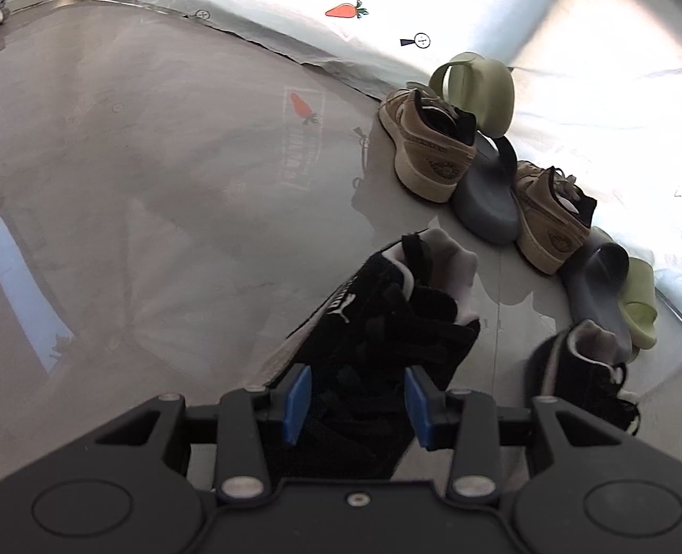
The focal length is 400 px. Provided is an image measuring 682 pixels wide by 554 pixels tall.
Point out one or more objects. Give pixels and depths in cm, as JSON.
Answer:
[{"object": "white sheet", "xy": [591, 68], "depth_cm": 46.7}, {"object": "glossy grey floor", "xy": [141, 205], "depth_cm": 29.6}]

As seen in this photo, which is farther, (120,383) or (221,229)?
(221,229)

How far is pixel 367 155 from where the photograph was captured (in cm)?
47.5

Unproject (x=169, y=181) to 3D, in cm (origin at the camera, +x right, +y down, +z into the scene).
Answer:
(-15.5, -8.5, 32.3)

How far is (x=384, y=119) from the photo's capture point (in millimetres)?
537

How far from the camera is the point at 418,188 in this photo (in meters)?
0.439

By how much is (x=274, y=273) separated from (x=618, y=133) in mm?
612

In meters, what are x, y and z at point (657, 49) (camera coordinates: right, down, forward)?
(0.492, -0.362, 0.389)

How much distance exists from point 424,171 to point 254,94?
0.249 m

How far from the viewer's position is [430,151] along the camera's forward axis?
0.416 m

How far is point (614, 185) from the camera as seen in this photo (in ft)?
1.869

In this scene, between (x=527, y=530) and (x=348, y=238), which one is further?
(x=348, y=238)

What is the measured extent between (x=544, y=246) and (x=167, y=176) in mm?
434

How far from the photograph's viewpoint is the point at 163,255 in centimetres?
27.6

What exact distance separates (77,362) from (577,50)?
717mm

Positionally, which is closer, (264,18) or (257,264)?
(257,264)

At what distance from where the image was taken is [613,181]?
0.568 meters

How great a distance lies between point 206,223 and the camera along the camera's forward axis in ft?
1.019
